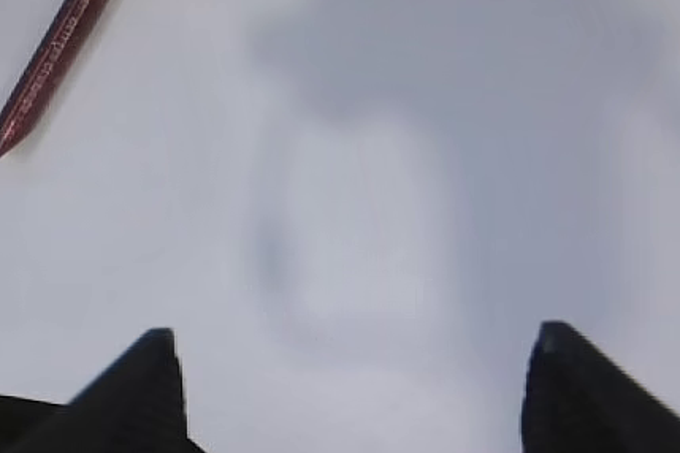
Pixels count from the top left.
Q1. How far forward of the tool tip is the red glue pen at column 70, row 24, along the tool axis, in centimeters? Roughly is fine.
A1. Approximately 23 cm.

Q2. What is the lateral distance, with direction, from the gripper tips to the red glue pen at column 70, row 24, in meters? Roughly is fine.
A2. Left: 0.11 m.

